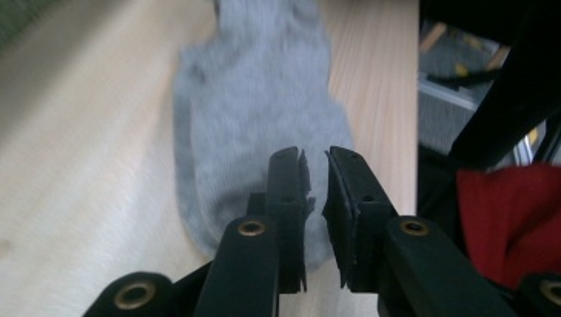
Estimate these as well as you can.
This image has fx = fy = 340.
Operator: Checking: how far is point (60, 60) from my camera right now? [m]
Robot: 0.151 meters, roughly.
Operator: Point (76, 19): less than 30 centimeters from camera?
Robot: Yes.
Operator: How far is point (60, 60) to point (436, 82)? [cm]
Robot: Just about 127.7 centimeters.
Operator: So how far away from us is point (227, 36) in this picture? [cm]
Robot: Around 16.6 centimeters.
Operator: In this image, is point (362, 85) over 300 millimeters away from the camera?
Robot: No.
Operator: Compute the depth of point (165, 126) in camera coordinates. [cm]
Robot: Maybe 14.8 centimeters.
